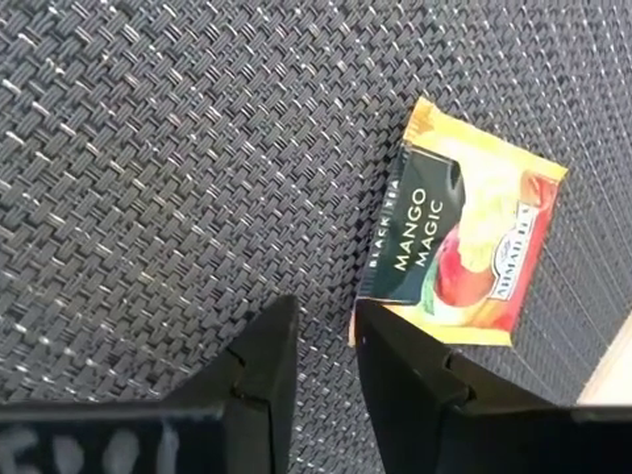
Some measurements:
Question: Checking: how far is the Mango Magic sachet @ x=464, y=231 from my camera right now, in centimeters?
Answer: 13.5 cm.

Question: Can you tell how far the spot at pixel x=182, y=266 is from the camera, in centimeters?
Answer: 9.7 cm.

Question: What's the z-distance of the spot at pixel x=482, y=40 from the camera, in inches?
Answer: 5.0 in.

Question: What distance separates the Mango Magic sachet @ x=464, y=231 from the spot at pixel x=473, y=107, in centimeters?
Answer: 3.7 cm.

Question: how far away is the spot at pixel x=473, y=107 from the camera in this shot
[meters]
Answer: 0.132 m.

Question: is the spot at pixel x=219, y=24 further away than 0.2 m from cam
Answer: No.

